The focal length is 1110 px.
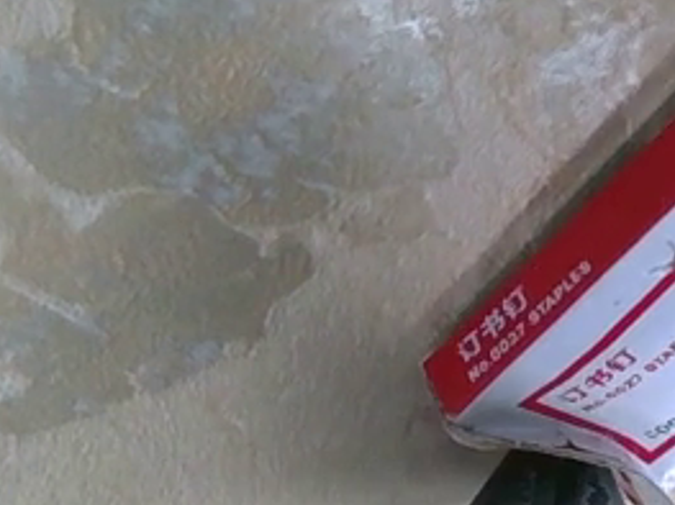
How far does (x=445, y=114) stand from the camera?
0.11 metres

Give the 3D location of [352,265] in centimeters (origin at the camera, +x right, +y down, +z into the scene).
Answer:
(0.2, 0.1, 12.3)

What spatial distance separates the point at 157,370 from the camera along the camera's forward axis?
12.5 centimetres

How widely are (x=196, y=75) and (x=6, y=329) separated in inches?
1.28

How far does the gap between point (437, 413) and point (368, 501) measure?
0.02 metres

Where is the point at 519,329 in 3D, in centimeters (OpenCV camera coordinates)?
(2.0, 0.9, 12.3)

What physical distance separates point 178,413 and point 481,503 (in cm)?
3.5

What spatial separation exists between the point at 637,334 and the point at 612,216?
0.046 ft

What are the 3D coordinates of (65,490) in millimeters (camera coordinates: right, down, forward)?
(-29, 26, 132)

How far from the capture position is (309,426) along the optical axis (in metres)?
0.14

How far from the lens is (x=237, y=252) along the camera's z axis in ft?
0.39

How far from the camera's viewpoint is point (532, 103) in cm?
11.5

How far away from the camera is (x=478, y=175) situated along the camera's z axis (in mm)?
119

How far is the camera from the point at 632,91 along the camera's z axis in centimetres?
11.7

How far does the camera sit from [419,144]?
11.6 centimetres

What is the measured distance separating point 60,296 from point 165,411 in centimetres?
1.9

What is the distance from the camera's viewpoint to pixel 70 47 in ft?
0.34
